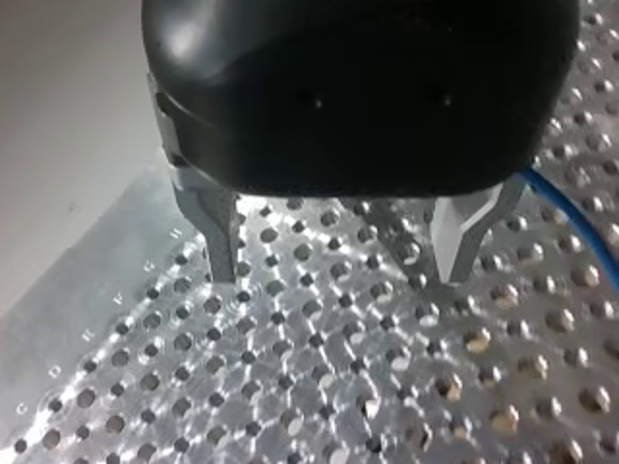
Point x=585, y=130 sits 0.251m from the camera.
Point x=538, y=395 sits 0.195m from the camera.
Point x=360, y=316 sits 0.229m from the camera.
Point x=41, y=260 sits 1.312m from the camera.
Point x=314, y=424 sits 0.209m from the camera.
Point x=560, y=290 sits 0.214m from the camera.
